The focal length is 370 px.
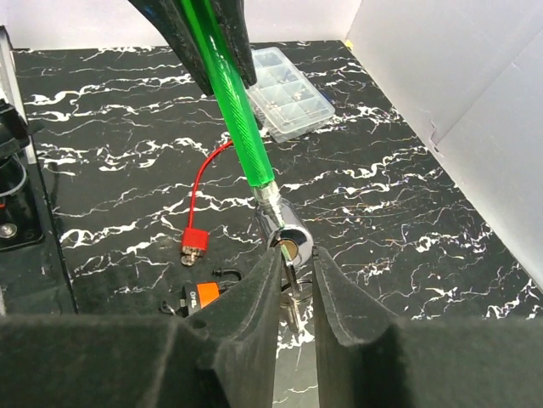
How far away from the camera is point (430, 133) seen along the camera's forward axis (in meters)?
0.794

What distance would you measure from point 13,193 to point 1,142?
0.343 ft

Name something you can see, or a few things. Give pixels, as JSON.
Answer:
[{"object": "clear plastic compartment box", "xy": [290, 93]}, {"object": "small metal key", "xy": [290, 274]}]

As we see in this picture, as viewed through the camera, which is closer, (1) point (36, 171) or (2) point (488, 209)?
(1) point (36, 171)

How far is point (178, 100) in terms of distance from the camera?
0.672 m

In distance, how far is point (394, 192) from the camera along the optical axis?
680 mm

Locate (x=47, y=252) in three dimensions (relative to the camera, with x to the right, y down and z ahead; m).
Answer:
(-0.275, 0.060, 0.472)

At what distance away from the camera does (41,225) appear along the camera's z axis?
19.00 inches

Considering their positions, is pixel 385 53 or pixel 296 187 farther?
pixel 385 53

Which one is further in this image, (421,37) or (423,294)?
(421,37)

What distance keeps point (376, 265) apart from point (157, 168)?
1.229 ft

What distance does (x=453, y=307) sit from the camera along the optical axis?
570 millimetres

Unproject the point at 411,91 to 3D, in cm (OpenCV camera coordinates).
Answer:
(32.1, -25.7, 81.7)

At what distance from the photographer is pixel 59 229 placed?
1.609 ft

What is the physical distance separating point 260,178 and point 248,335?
0.360 feet

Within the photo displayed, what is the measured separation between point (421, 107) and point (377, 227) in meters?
0.351

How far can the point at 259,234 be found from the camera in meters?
0.557

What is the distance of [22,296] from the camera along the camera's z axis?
1.436 ft
